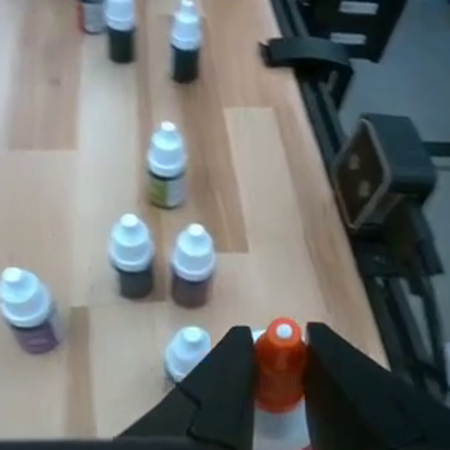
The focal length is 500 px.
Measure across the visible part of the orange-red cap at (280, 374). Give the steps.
Physical size ≈ 2.0 cm
Edge pixels: (280, 318), (280, 411)
Size in the image = 411 - 318 = 93 px
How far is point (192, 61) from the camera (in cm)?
30.9
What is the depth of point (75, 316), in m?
0.221
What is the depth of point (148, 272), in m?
0.217
